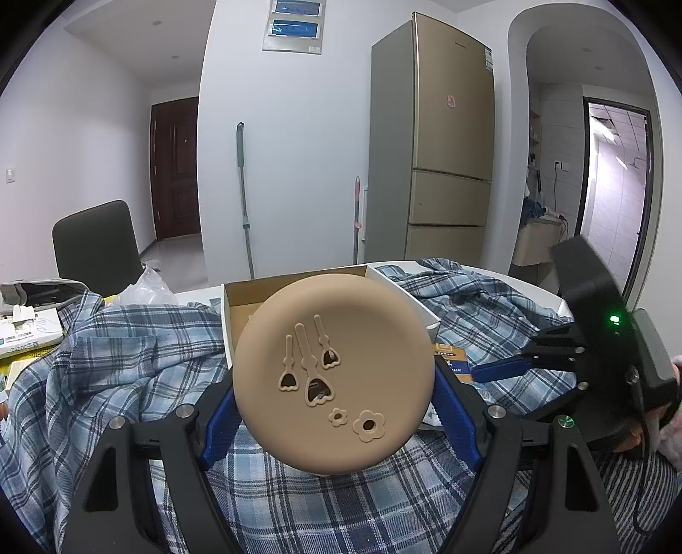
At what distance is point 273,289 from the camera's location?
0.39 m

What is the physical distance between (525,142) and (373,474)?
1.92 metres

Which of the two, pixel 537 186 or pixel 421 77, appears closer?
pixel 421 77

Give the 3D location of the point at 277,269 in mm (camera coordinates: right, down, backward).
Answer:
(-365, -109, -1487)

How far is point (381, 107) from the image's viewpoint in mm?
1132

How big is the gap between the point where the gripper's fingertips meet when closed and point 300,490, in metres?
0.12

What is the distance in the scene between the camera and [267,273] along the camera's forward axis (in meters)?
1.48

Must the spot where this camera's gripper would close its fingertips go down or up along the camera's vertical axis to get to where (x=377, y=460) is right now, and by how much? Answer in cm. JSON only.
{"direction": "down", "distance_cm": 3.1}

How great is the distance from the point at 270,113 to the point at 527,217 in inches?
70.05

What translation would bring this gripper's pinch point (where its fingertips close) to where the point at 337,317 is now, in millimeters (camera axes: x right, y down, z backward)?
(-1, -24, 39)

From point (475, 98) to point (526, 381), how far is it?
4.289 feet

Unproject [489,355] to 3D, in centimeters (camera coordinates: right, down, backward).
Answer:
(19.2, 8.7, -29.0)

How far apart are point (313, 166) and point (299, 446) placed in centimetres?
143.0

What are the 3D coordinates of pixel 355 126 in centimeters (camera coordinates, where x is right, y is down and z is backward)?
(8.2, -91.4, -128.1)

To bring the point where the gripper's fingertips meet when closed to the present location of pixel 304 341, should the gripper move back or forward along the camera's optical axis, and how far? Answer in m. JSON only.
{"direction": "back", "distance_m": 0.042}

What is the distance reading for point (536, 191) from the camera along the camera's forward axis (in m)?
1.95

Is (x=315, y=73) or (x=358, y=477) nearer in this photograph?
(x=358, y=477)

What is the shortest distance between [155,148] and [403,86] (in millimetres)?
3662

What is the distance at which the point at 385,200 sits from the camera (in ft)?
4.24

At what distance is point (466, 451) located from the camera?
61 mm

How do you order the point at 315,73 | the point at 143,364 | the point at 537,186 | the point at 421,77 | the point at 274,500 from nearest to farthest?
the point at 274,500 → the point at 143,364 → the point at 421,77 → the point at 315,73 → the point at 537,186

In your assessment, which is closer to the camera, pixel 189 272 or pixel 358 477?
pixel 358 477

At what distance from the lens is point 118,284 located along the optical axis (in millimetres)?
739

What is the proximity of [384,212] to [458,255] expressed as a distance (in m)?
0.46

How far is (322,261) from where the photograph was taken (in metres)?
1.57

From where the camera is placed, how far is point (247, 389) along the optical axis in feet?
0.27

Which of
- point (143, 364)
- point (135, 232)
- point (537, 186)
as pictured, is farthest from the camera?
point (135, 232)
